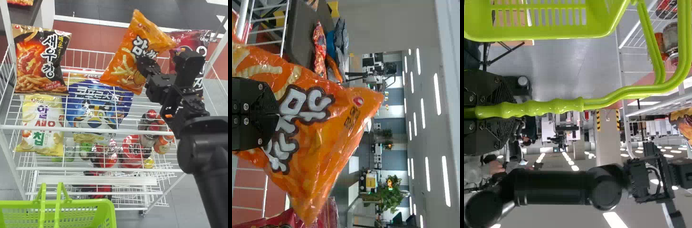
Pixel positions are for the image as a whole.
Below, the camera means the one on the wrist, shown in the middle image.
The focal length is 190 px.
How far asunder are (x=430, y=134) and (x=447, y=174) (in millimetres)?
1169

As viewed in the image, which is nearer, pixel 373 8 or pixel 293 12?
pixel 293 12

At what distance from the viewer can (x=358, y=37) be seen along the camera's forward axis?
196.3 cm

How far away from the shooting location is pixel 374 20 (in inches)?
69.49

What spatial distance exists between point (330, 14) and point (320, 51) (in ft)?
1.730

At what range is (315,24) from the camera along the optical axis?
1.217 metres

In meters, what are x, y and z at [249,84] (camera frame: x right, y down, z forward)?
(-0.066, -0.020, 0.125)

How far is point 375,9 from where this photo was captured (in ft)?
5.466

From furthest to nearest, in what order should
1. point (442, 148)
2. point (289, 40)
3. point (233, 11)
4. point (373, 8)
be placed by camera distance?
point (442, 148), point (373, 8), point (289, 40), point (233, 11)

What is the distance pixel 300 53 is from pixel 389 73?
4.274 ft

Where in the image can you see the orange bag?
(325, 142)

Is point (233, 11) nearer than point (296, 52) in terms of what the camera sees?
Yes

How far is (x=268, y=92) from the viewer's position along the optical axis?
14.4 cm

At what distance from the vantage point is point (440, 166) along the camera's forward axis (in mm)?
4457

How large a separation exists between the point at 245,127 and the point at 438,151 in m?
5.042

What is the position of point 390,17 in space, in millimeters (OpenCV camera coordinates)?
(409, -890, 1719)

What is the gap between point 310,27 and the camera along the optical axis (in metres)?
1.149

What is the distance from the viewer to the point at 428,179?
5135 millimetres
